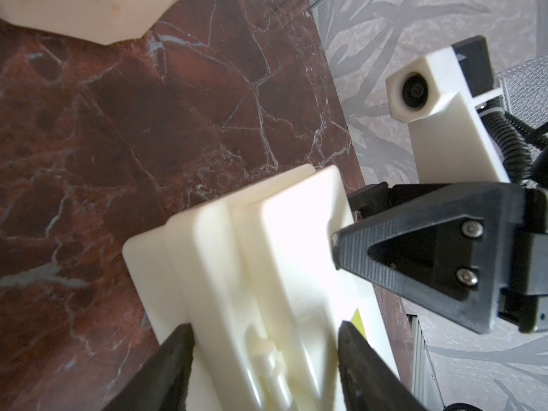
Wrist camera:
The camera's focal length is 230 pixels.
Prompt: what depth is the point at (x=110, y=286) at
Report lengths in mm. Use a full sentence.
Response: The depth of the point at (x=110, y=286) is 110 mm.

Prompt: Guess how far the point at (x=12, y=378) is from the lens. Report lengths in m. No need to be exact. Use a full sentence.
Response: In camera coordinates, the point at (x=12, y=378) has a depth of 0.08 m.

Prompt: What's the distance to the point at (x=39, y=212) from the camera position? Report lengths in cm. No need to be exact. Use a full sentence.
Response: Looking through the camera, the point at (x=39, y=212) is about 9 cm away.

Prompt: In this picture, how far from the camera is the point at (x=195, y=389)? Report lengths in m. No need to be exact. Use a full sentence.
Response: The point at (x=195, y=389) sits 0.09 m from the camera.

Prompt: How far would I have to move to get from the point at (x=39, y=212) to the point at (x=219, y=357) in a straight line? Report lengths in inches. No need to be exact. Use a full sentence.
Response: From the point at (x=39, y=212) to the point at (x=219, y=357) it is 4 in.

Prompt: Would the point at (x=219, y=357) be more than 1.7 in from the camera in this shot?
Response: Yep.

